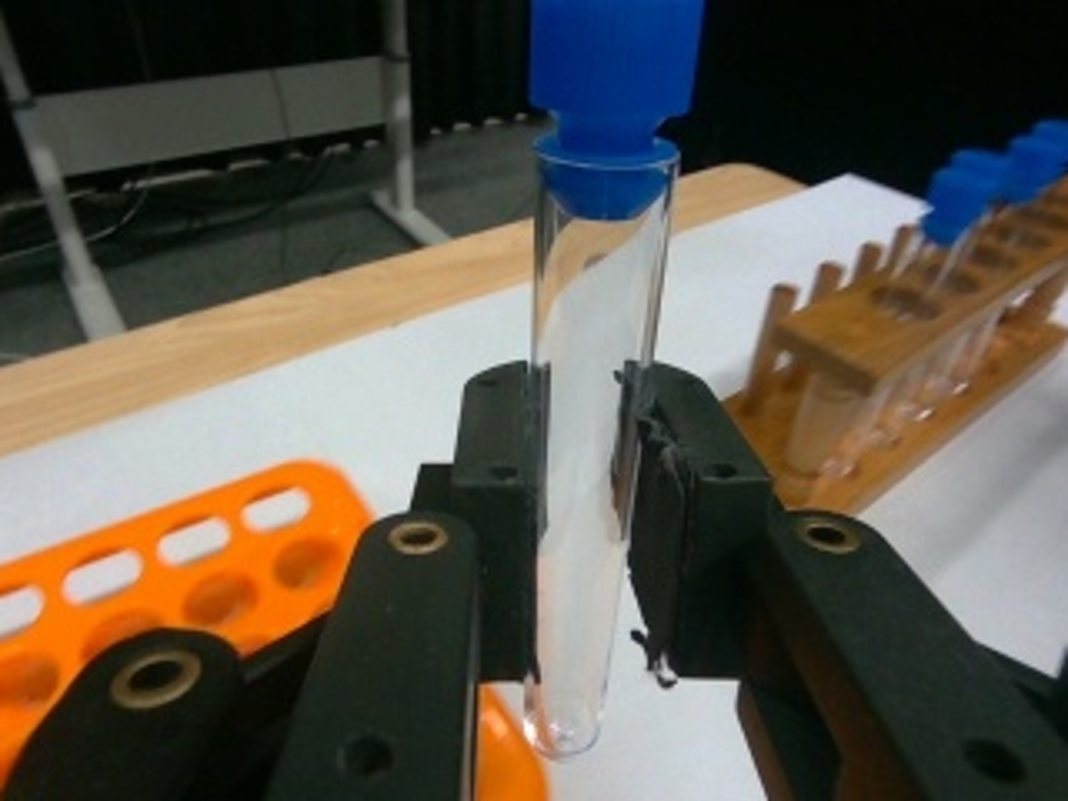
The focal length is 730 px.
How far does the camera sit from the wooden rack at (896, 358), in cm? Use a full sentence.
Relative to the camera, the wooden rack at (896, 358) sits at a depth of 21.0 centimeters.
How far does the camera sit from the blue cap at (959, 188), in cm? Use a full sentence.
Relative to the camera, the blue cap at (959, 188) sits at a depth of 21.2 centimeters.
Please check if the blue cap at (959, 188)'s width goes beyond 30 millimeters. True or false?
false
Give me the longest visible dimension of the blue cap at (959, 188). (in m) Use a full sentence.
The actual length of the blue cap at (959, 188) is close to 0.023 meters.
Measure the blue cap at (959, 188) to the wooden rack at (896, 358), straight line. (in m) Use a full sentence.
A string stretched from the blue cap at (959, 188) to the wooden rack at (896, 358) would measure 0.054 meters.
